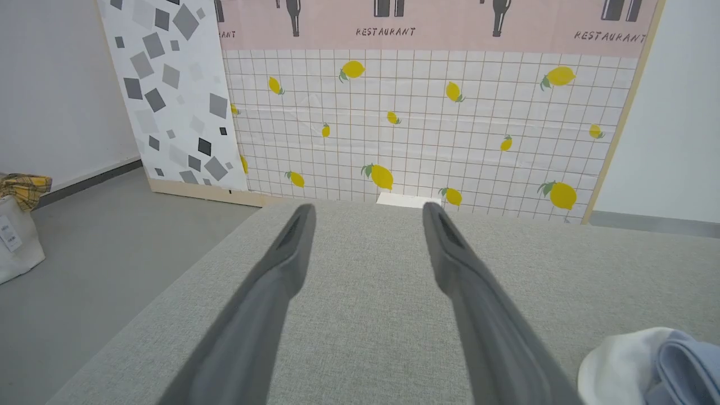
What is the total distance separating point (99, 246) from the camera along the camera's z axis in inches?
38.17

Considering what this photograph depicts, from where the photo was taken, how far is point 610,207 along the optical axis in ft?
3.361

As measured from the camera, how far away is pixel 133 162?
1575mm

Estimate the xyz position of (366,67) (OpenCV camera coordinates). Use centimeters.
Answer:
(2.3, -38.7, 84.8)

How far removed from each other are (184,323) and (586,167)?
1054 millimetres

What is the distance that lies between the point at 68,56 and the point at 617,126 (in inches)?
86.47

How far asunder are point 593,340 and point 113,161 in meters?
2.038

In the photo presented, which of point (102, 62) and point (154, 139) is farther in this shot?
point (102, 62)

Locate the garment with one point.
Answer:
[664,365]

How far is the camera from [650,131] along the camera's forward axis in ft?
2.915

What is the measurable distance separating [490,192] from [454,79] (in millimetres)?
393

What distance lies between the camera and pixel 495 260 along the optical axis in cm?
32.9

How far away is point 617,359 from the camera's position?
202mm

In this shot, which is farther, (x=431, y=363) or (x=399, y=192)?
(x=399, y=192)

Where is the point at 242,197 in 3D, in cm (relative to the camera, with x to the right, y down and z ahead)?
(-51.1, 2.1, 119.5)

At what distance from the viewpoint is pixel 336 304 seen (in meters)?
0.274

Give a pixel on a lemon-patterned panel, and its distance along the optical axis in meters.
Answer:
(422,123), 0.882 meters

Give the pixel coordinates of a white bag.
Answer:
(17, 237)

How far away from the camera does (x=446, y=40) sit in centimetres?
77.1

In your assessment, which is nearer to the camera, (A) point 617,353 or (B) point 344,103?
(A) point 617,353
